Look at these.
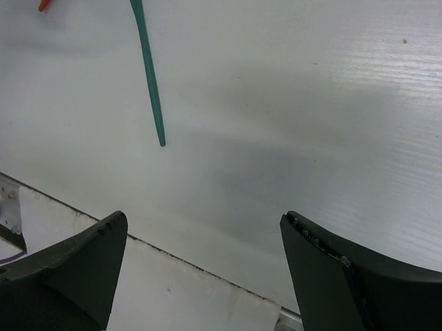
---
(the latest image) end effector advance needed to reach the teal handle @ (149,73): 6.9 in
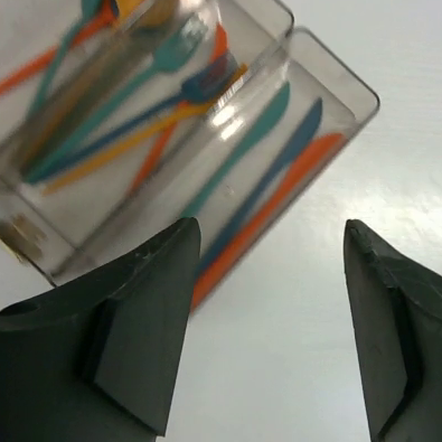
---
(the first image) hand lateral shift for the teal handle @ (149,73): 2.1 in left
